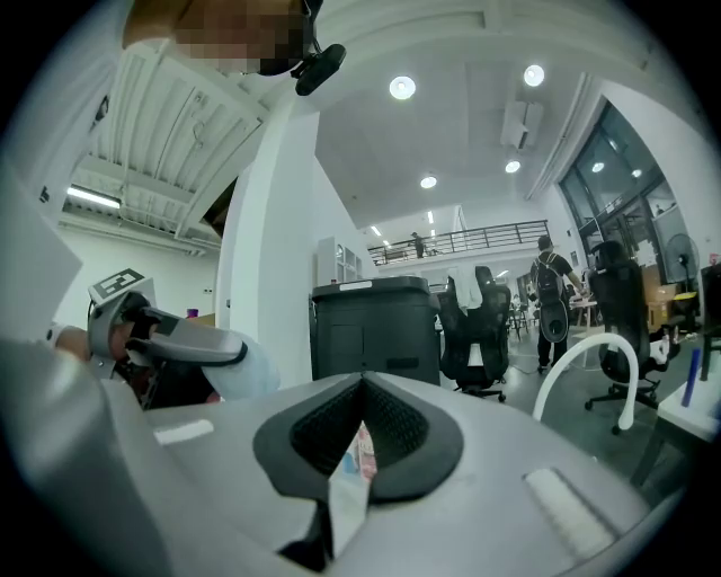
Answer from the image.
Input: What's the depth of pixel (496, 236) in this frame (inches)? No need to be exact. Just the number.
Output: 189
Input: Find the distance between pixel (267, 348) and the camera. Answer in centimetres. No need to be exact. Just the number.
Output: 48
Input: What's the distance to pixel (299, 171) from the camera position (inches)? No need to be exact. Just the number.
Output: 27
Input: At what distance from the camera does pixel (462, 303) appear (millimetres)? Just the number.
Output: 918
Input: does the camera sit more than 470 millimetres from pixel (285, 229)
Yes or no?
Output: Yes.
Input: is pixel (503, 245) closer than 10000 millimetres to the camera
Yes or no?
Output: Yes.
